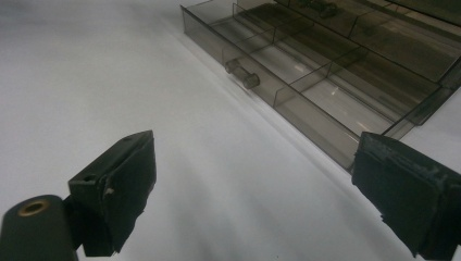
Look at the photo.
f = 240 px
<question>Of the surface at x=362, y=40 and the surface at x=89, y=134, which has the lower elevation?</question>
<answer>the surface at x=89, y=134</answer>
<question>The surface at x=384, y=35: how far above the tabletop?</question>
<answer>4.9 cm</answer>
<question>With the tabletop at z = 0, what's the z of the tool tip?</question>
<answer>4.5 cm</answer>
